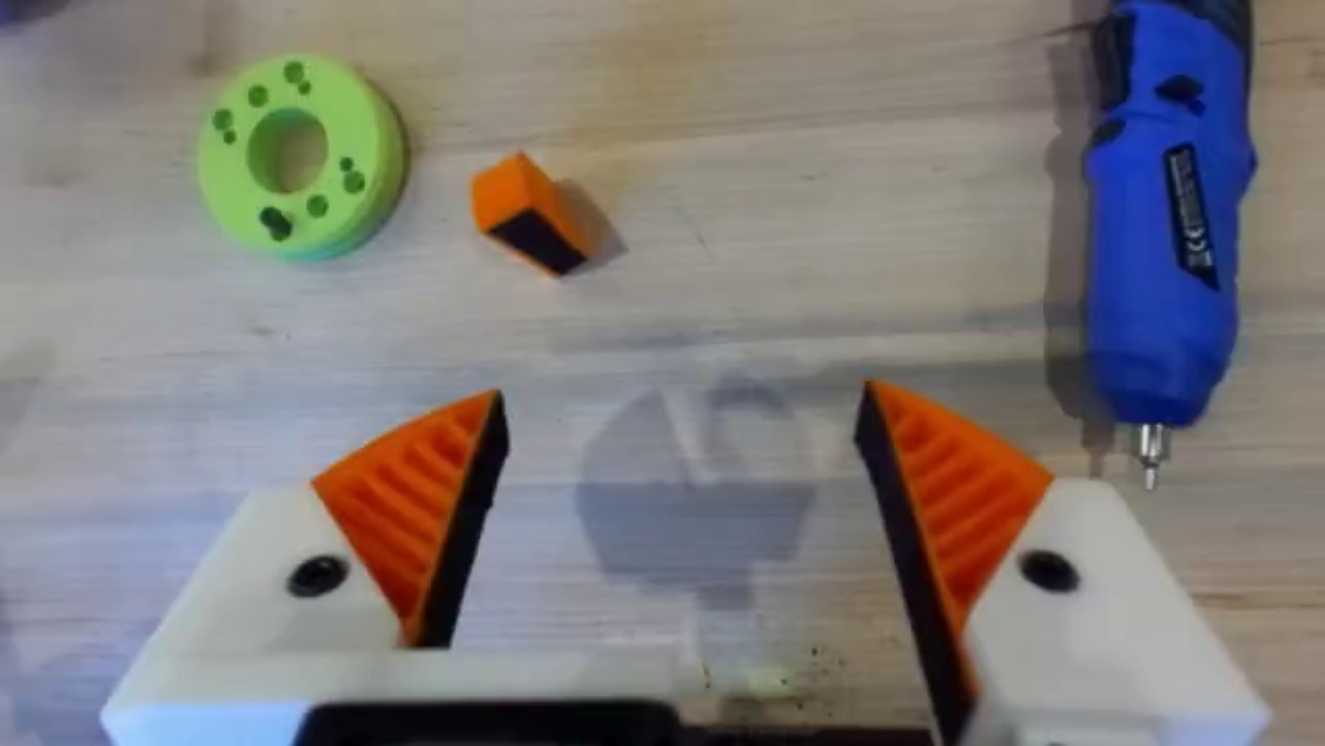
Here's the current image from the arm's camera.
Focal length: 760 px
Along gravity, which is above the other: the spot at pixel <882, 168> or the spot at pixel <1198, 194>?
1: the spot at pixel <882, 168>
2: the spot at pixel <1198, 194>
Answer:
2
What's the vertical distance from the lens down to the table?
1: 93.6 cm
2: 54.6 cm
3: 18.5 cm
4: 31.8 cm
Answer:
4
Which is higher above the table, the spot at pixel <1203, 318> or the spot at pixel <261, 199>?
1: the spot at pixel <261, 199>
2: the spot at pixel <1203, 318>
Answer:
2
